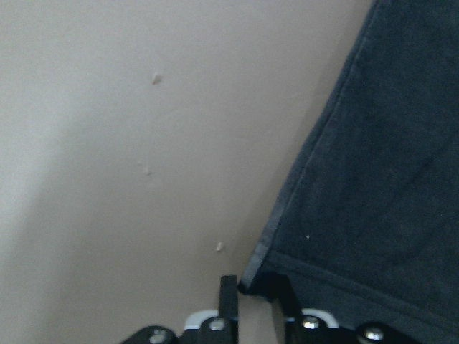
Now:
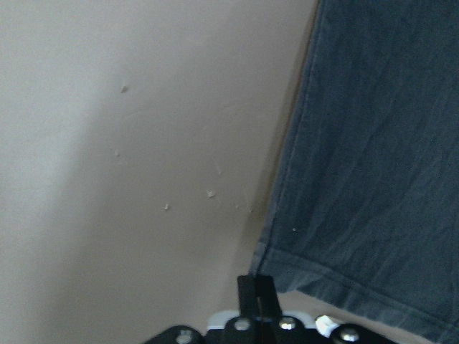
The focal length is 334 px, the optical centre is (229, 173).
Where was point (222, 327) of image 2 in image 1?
on the gripper
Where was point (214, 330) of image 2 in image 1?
on the gripper
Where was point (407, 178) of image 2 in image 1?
out of view
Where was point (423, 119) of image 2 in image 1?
out of view
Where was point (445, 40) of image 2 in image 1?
out of view
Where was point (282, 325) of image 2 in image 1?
on the gripper
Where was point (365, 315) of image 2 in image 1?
out of view
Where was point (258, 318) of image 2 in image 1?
on the gripper
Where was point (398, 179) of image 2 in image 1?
out of view
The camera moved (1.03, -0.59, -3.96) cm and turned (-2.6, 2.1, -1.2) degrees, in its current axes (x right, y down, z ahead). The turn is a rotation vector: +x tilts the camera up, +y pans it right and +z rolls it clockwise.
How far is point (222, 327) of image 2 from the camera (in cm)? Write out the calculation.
Match in image 1: it moves with the camera, so can't triangulate
Depth ≈ 10.8 cm
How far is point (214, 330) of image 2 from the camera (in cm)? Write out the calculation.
Match in image 1: it moves with the camera, so can't triangulate
Depth ≈ 10.7 cm
